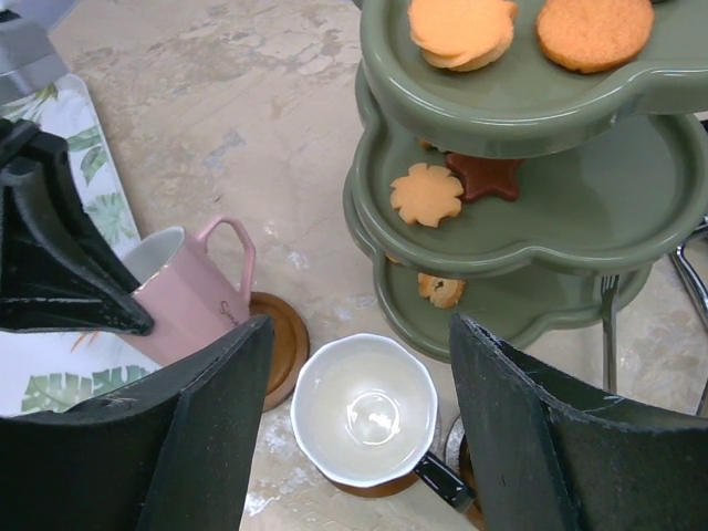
Is the point at (272, 374) farther from the camera than the point at (139, 293), or is it the other way around?
Looks like the point at (272, 374).
Estimate the camera's range to the point at (133, 476).
About 6.1 cm.
Please give distance of the point at (139, 293) from the point at (524, 236).
Around 23.7 cm.
Which is closer to where the photo was taken from, the point at (125, 93) or the point at (524, 236)?
The point at (524, 236), by the look of it.
Estimate the distance between the camera and the point at (233, 486).
10.7 cm from the camera.
